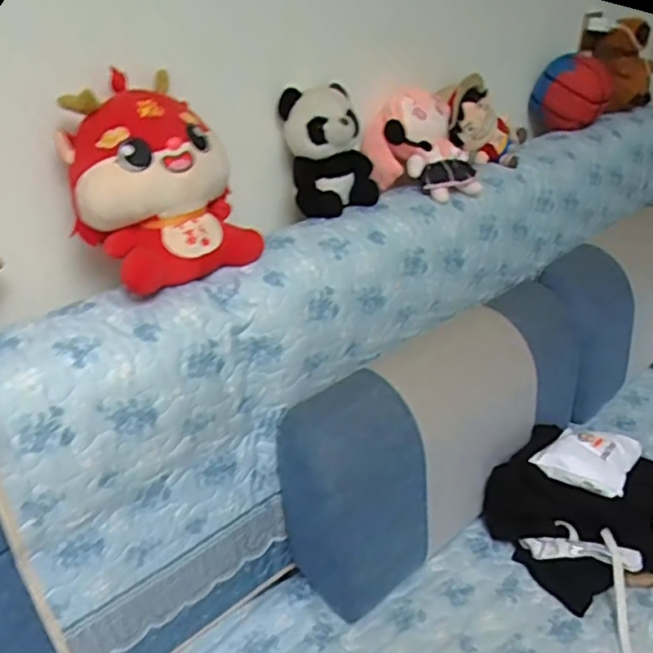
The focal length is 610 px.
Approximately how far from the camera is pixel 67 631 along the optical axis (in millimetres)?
800

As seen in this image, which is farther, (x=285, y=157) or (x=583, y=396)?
(x=583, y=396)

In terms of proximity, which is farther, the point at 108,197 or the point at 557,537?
the point at 557,537

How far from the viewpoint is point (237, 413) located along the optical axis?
2.878 feet

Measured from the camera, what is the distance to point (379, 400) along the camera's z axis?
0.93 meters

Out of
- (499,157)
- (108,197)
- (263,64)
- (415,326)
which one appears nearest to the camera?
(108,197)

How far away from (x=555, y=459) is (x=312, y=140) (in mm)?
680

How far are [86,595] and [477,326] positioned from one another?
0.81 meters

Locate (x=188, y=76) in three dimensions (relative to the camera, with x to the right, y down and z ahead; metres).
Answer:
(-0.231, -0.421, 1.028)

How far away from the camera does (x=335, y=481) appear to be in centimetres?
86.1

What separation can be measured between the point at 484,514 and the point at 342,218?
2.027 feet

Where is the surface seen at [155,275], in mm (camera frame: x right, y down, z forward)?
(-208, -62, 742)

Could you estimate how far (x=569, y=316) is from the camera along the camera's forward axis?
48.43 inches

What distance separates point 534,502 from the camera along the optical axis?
1067 mm

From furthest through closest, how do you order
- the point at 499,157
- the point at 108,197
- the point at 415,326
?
the point at 499,157, the point at 415,326, the point at 108,197

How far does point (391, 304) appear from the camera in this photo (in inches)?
39.57

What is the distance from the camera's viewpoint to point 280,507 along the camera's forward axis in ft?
3.33

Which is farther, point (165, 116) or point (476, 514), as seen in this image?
point (476, 514)

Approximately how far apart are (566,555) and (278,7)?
968 mm

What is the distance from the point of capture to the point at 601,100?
1.29 metres

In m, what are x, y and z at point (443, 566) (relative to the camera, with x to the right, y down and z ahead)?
(0.207, 0.425, 1.080)

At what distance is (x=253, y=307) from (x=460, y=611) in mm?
612

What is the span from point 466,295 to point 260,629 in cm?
68.7
